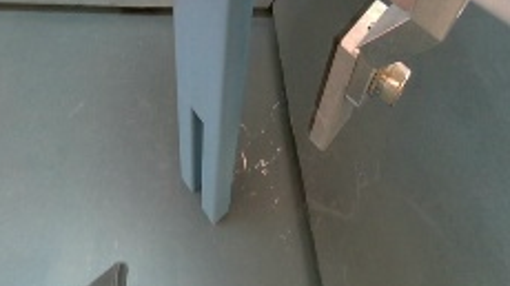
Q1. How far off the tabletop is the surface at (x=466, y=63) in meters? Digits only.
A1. 0.09

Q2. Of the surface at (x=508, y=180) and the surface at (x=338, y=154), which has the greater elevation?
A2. surface at (x=508, y=180)

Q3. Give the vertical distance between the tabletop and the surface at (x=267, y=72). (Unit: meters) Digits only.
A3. 0.00

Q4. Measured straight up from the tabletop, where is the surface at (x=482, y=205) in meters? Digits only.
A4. 0.08

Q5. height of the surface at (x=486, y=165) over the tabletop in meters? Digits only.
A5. 0.08

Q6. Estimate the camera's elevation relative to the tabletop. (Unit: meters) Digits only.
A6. 0.23

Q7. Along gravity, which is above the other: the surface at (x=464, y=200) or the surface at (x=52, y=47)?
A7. surface at (x=464, y=200)

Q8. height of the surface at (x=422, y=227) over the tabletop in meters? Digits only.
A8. 0.06

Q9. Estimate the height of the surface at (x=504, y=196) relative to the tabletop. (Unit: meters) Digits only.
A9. 0.08

